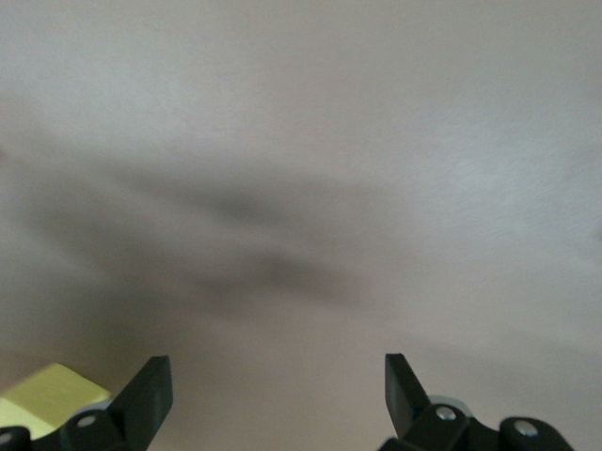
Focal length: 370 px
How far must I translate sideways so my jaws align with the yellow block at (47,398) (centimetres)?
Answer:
left by 21.0
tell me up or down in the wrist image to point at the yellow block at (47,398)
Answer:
down
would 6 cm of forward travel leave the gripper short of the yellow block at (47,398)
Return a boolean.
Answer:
True
